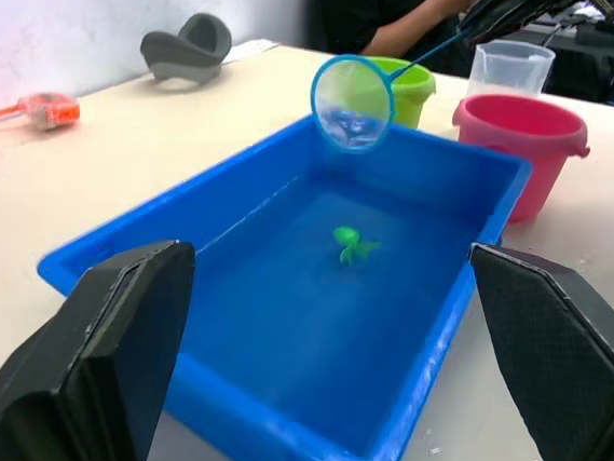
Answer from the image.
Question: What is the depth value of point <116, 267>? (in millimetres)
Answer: That's 75 mm.

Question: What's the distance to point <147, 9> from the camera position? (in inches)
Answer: 29.3 in, roughly.

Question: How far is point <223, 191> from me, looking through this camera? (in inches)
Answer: Somewhere near 13.0 in.

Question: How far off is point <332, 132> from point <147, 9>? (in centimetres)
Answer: Looks like 57.2 cm.

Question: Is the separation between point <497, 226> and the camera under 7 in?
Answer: no

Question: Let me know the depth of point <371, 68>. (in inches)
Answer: Approximately 12.8 in.

